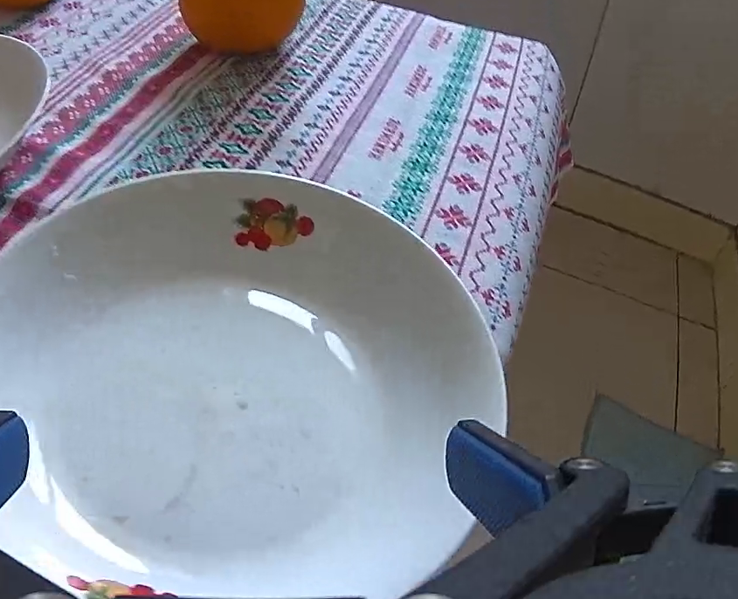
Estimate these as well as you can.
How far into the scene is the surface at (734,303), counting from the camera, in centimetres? Roughly 100.7 centimetres from the viewpoint.
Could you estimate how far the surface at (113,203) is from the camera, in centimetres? About 23.4 centimetres from the camera.
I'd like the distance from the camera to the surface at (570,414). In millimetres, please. Roughly 907 millimetres from the viewpoint.
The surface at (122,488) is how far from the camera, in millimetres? About 192 millimetres from the camera.
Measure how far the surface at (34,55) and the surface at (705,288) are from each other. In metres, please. roughly 1.157 metres
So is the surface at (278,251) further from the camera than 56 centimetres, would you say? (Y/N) N
